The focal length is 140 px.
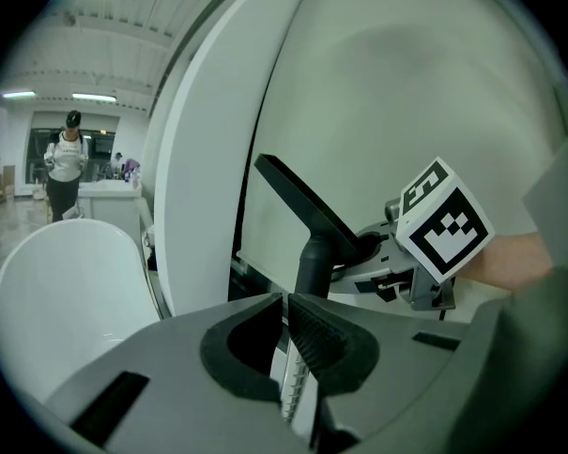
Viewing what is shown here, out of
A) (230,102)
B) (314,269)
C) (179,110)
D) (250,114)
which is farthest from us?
(250,114)

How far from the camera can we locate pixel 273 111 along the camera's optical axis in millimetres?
290

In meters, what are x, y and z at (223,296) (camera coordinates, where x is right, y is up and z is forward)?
(-0.213, -0.250, 0.454)

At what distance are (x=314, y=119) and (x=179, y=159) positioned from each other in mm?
293

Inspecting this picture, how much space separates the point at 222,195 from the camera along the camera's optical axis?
1.156 feet

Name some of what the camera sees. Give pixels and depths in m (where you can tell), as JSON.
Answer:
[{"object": "person", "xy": [66, 164]}, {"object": "nozzle", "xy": [298, 197], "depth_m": 0.151}]

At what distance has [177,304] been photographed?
32.3cm

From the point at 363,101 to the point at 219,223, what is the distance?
16.92 inches

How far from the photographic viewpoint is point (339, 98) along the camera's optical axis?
0.20 metres

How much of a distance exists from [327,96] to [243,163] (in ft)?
0.87

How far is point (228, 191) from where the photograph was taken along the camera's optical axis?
362 millimetres

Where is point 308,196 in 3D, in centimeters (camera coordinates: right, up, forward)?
(2.6, 3.3, 14.7)

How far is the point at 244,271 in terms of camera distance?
2.523ft

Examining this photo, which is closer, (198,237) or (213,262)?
(198,237)

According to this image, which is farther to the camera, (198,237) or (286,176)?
(198,237)

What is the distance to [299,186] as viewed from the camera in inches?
5.85

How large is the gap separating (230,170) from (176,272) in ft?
1.00

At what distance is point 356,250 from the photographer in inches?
5.73
